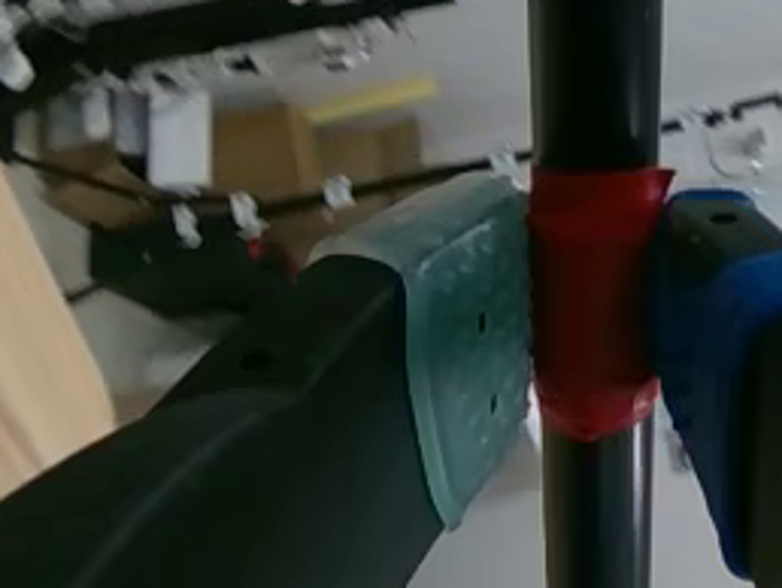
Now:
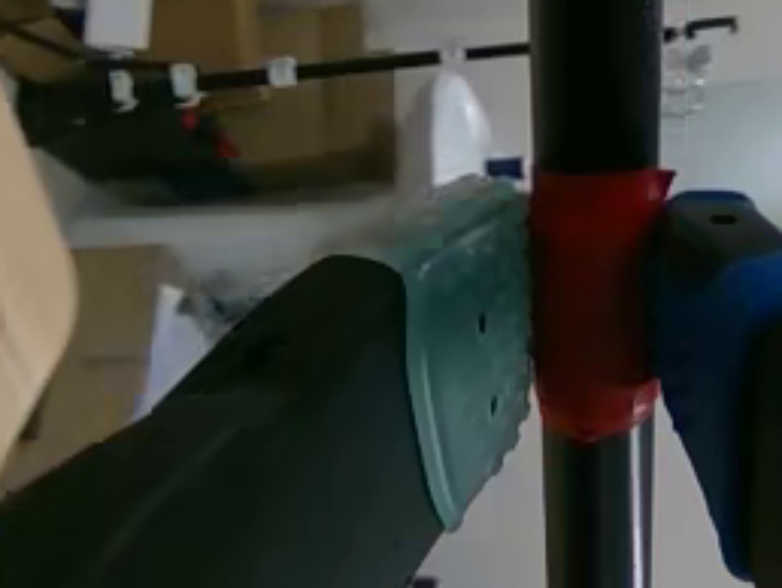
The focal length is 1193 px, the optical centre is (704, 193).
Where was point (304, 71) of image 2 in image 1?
[361, 189]
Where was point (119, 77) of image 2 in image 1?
[181, 212]
